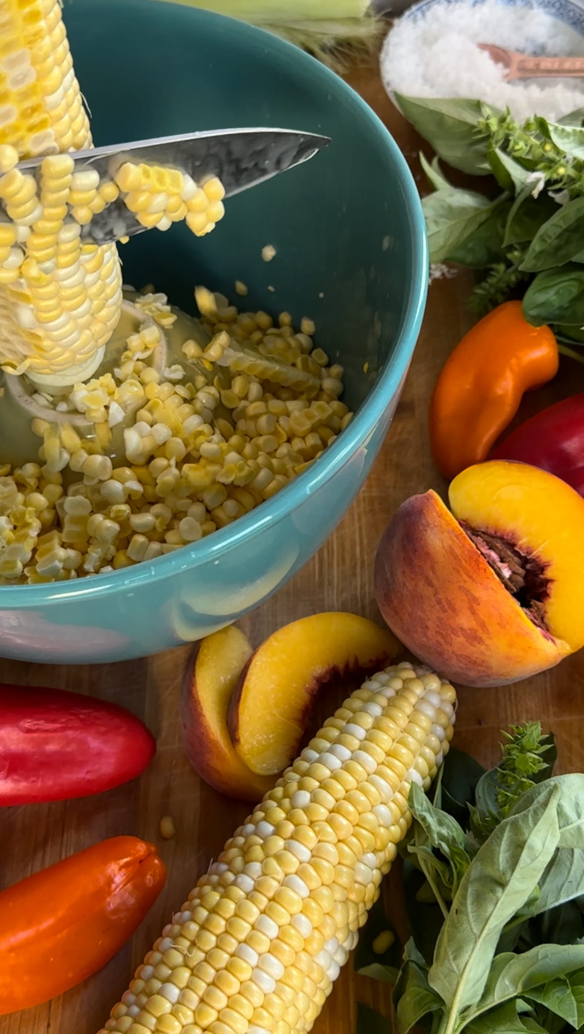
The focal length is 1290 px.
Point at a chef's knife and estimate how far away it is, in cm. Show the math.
Pixel: (194, 159)
Opposite edges: (21, 169), (328, 137)
Apparent size = sqrt((328 - 21)^2 + (169 - 137)^2) = 309 px
Physical size ≈ 9.9 cm
Depth = focal length * physical size / apparent size = 1290 * 9.9 / 309 = 41.3 cm
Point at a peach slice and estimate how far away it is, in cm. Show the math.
Pixel: (214, 716)
Opposite edges: (212, 635), (227, 794)
Apparent size = sqrt((227 - 212)^2 + (794 - 635)^2) = 160 px
Physical size ≈ 6.1 cm
Depth = focal length * physical size / apparent size = 1290 * 6.1 / 160 = 49.2 cm
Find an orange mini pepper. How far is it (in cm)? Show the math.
Pixel: (486, 386)
Opposite edges: (438, 468), (525, 319)
Apparent size = sqrt((525 - 438)^2 + (468 - 319)^2) = 173 px
Physical size ≈ 7.4 cm
Depth = focal length * physical size / apparent size = 1290 * 7.4 / 173 = 55.2 cm
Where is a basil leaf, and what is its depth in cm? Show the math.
Pixel: (492, 898)
Opposite edges: (443, 998), (550, 787)
Apparent size = sqrt((550 - 443)^2 + (998 - 787)^2) = 237 px
Physical size ≈ 7.6 cm
Depth = focal length * physical size / apparent size = 1290 * 7.6 / 237 = 41.4 cm
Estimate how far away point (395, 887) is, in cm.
48.2
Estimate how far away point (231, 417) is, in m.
0.525
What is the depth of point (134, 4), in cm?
49.4
